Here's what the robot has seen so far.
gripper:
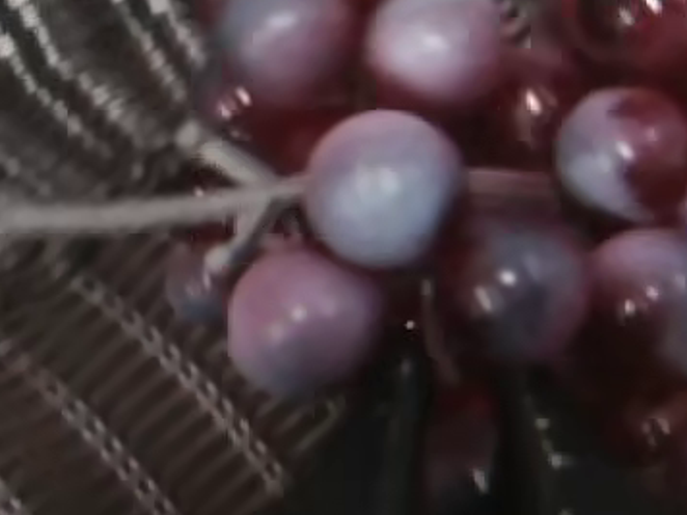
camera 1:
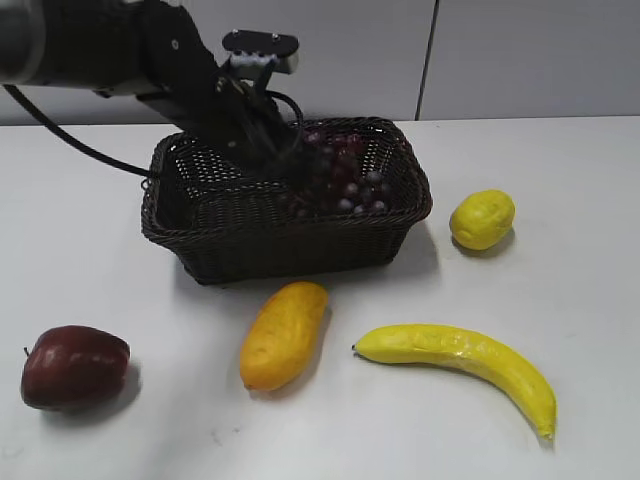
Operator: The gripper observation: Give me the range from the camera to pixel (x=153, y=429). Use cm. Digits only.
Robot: 21.8
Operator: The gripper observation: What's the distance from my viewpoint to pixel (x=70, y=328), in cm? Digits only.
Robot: 22.2
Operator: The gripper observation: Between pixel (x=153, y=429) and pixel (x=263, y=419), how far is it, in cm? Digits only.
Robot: 2.4
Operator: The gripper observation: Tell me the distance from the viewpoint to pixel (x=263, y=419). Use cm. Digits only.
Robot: 21.8
